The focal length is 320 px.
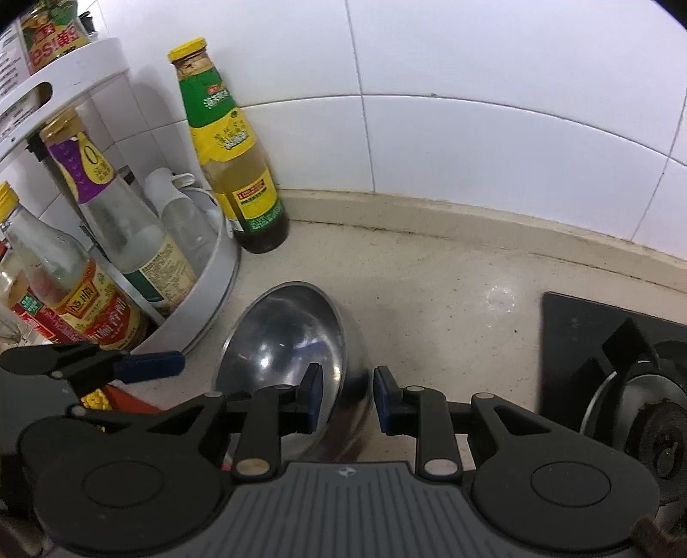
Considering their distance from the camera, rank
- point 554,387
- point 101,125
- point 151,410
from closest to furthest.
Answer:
point 554,387
point 151,410
point 101,125

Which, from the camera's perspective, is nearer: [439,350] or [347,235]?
[439,350]

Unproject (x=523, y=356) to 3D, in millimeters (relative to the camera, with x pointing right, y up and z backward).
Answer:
(160, -52, -256)

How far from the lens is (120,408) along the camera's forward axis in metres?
0.276

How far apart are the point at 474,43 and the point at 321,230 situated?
10.97 inches

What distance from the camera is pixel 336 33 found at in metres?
0.209

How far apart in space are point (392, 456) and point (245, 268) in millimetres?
270

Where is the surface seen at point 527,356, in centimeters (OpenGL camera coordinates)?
(16.5, -5.2, -25.5)

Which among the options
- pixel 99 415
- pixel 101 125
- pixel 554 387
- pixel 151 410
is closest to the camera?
pixel 99 415

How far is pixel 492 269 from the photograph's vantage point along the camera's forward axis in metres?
0.319

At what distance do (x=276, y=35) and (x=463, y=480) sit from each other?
343 mm

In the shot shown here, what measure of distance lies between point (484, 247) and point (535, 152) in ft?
0.419

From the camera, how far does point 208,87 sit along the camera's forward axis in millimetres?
221

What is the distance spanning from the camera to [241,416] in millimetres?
88

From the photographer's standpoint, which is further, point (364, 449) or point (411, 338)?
point (411, 338)

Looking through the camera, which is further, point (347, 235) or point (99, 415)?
point (347, 235)

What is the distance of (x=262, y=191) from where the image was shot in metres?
0.323

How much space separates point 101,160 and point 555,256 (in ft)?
1.478

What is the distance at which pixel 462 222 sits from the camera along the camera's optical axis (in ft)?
1.080

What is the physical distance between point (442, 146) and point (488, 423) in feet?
0.914

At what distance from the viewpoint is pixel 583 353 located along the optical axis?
239 mm

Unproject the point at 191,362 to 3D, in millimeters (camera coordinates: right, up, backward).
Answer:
(-166, -67, -308)

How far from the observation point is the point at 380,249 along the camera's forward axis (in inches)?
14.16
